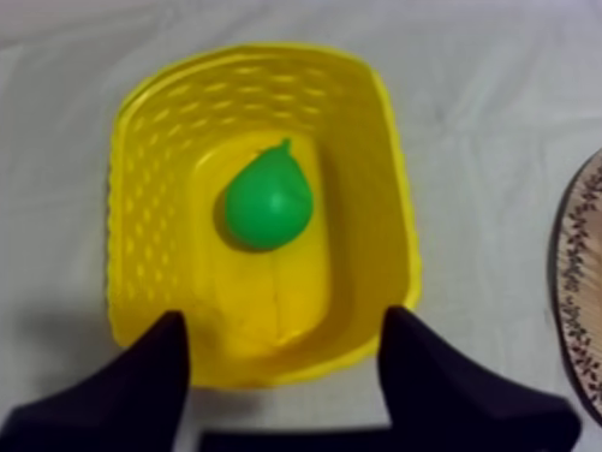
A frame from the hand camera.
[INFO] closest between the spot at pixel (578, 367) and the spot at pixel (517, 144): the spot at pixel (578, 367)
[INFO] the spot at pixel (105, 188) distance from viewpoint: 41.9 cm
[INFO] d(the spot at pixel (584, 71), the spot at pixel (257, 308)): 44.5 cm
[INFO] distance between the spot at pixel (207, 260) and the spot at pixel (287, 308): 8.0 cm
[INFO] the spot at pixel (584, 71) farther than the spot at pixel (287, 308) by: 6.6 cm
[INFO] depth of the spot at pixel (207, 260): 39.2 cm
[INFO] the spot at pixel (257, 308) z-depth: 37.8 cm
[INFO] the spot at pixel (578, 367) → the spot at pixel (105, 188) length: 46.8 cm
